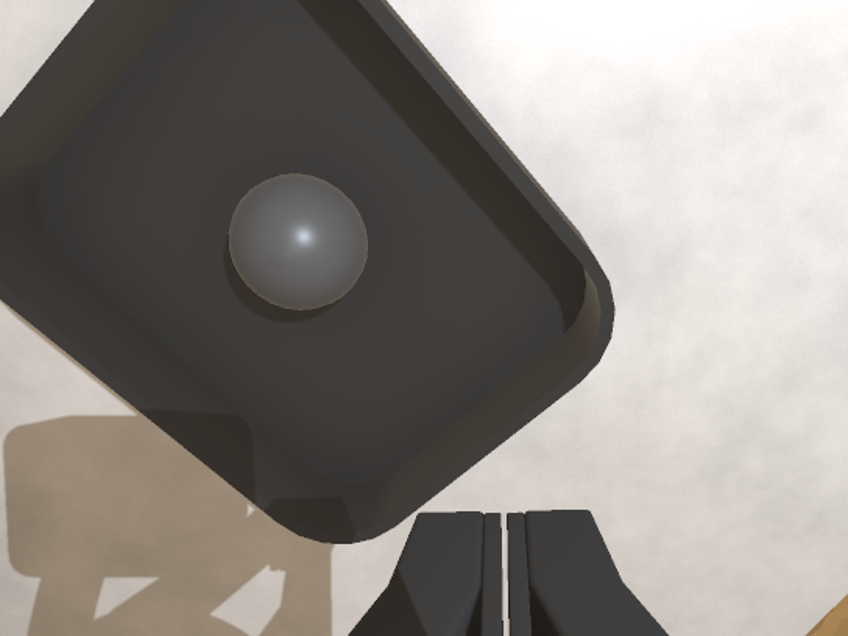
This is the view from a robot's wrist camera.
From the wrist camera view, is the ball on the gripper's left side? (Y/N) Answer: Y
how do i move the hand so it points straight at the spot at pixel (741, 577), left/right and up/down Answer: 0.145 m right, 0.205 m down
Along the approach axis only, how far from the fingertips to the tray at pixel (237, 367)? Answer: 0.237 m
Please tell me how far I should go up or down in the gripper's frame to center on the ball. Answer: 0.009 m up
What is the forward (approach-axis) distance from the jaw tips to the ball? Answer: 0.181 m
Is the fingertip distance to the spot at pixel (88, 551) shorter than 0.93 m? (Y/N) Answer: Y
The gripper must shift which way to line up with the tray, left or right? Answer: Left
